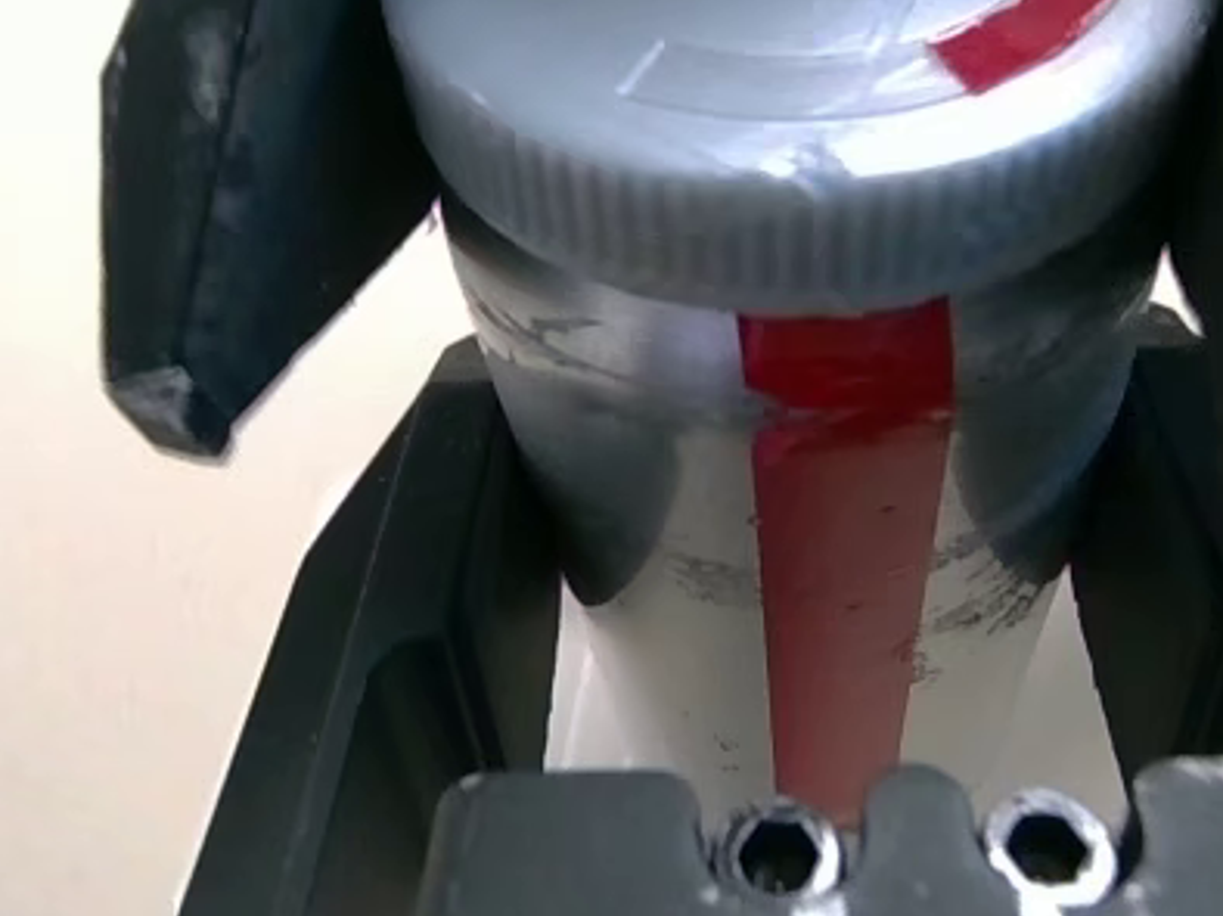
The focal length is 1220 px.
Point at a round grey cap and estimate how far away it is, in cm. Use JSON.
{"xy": [799, 4], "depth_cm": 7.1}
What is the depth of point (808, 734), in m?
0.107
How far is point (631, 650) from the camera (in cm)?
10.8
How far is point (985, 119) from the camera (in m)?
0.065
